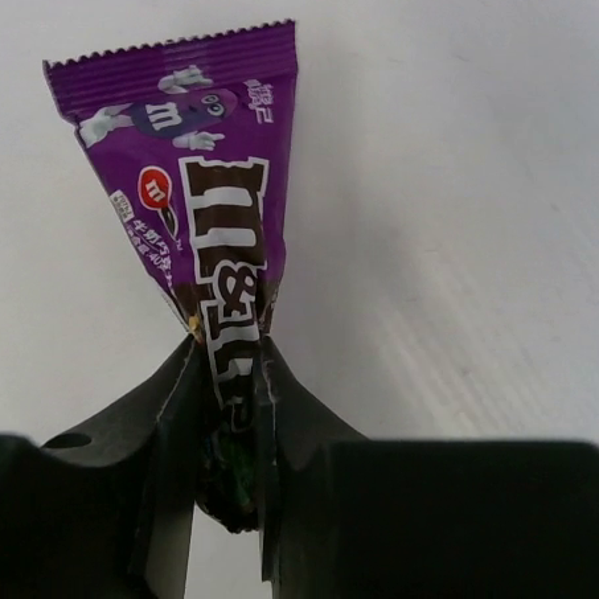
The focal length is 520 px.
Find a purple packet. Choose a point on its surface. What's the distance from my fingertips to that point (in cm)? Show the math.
Where the fingertips would meet: at (231, 347), depth ≈ 14.9 cm
Purple packet: at (183, 122), depth ≈ 13.3 cm
Ahead = object depth − fingertip depth = 13.3 − 14.9 = -1.6 cm
Right of the fingertips ≈ -1.2 cm
Down from the fingertips ≈ -6.0 cm
Total distance = √(ahead² + right² + down²) = √((-1.6)² + (-1.2)² + (-6.0)²) = 6.3 cm
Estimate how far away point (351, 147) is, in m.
0.19
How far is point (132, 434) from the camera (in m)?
0.08
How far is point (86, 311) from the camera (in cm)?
20.7
